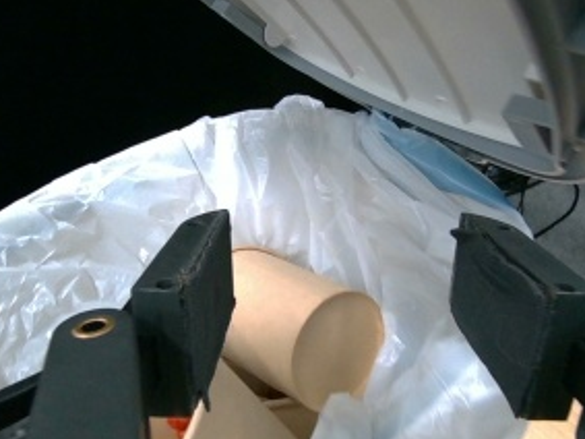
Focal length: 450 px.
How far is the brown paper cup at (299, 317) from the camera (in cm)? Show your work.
Real span: about 4.9 cm
Endpoints: (271, 383), (318, 275)
Apparent span = sqrt((318 - 271)^2 + (383 - 275)^2) = 118 px
Depth = focal length * real span / apparent span = 450 * 4.9 / 118 = 18.7 cm
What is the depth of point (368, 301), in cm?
19.2
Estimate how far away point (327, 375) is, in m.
0.18
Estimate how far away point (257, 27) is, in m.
0.21
